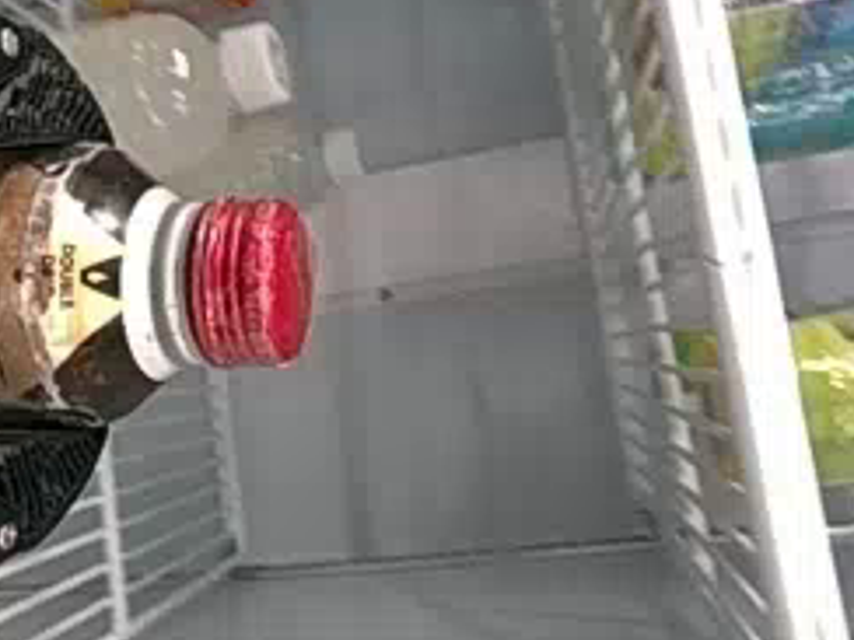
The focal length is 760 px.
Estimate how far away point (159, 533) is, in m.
0.486
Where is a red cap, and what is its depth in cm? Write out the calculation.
Pixel: (250, 246)
Edges: (252, 201), (252, 365)
Size in the image = 365 - 201 = 164 px
True size: about 3.5 cm
Depth = focal length * true size / size in the image = 760 * 3.5 / 164 = 16.2 cm
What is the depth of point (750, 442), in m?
0.177
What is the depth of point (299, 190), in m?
0.409
